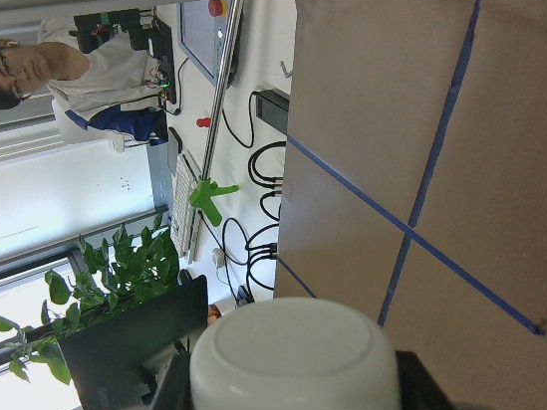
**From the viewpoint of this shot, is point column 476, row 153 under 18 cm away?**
No

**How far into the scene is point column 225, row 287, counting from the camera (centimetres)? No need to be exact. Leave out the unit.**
131

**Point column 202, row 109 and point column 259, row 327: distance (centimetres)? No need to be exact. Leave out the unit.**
98

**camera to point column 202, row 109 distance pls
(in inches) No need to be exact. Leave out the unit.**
42

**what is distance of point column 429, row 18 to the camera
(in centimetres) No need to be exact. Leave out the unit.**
41

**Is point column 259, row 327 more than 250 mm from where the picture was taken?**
No

